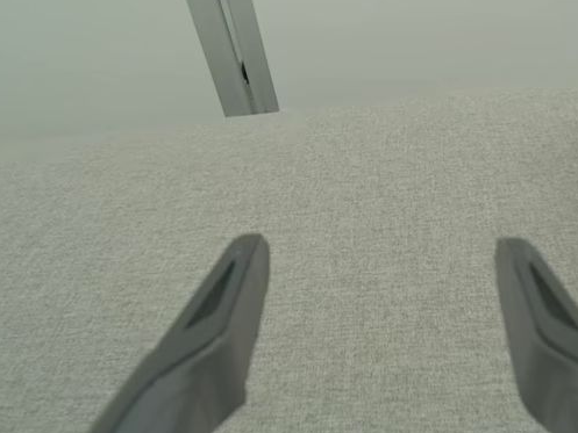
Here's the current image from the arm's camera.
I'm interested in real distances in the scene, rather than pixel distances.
**Question:** I'm wondering how far the spot at pixel [323, 271] is from the spot at pixel [194, 67].
**Answer:** The distance is about 22.0 in.

**Question:** I'm wondering how far the spot at pixel [315, 41] is from the spot at pixel [65, 156].
**Answer:** The distance is about 14.7 in.

**Question:** I'm wondering how far the spot at pixel [489, 403] is from the spot at pixel [204, 329].
**Answer:** The distance is about 5.8 in.

**Question:** The spot at pixel [315, 41] and the spot at pixel [65, 156]: which is further from the camera?
**Answer:** the spot at pixel [315, 41]

**Question:** From the camera's point of view, is the spot at pixel [335, 265] more than 4.8 in away? True or false?
**Answer:** true

**Question:** Tell me which of the spot at pixel [194, 67] and the spot at pixel [489, 403] sits nearer to the lens.
**Answer:** That would be the spot at pixel [489, 403].

